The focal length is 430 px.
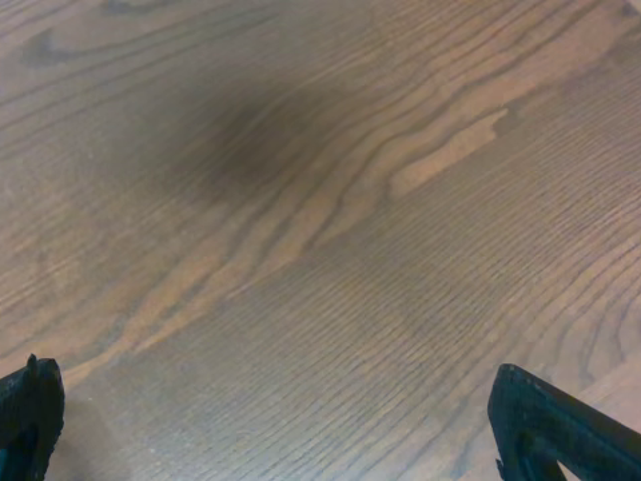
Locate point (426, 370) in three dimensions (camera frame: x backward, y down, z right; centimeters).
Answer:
(-31.2, 9.1, 7.3)

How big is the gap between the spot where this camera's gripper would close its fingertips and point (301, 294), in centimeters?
22.3

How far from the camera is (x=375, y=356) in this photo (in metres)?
0.311

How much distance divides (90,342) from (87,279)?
0.046 metres

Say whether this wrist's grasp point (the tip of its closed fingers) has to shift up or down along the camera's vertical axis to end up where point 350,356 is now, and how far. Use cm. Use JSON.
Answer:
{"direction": "down", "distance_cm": 4.7}

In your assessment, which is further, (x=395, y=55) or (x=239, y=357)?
(x=395, y=55)

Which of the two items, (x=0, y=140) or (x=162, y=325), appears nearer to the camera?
(x=162, y=325)

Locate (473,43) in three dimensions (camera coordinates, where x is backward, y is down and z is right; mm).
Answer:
(-387, -170, 131)

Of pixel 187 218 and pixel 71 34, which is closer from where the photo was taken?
pixel 187 218

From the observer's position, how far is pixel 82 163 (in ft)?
1.079

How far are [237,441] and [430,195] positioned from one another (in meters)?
0.229

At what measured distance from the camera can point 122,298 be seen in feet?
1.002

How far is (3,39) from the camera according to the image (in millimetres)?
351

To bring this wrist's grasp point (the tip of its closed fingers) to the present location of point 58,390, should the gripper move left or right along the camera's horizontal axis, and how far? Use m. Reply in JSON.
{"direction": "left", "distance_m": 0.048}

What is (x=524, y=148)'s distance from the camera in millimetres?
364

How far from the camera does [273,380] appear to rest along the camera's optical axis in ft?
0.986

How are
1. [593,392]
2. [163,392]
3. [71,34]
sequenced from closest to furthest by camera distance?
[163,392] → [593,392] → [71,34]

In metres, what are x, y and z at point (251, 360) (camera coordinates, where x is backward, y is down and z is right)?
(-0.303, 0.084, -0.049)

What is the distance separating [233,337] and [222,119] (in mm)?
175

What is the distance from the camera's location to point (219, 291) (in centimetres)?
31.3

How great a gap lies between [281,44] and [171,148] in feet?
0.435

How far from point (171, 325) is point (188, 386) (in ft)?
0.147

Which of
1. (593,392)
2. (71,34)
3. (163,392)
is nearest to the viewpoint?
(163,392)

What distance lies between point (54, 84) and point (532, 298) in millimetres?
418

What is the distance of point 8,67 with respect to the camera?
1.131 feet

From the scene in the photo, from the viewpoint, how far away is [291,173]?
1.121 feet

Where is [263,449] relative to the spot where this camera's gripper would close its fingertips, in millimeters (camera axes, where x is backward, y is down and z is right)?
(-194, 106, -28)
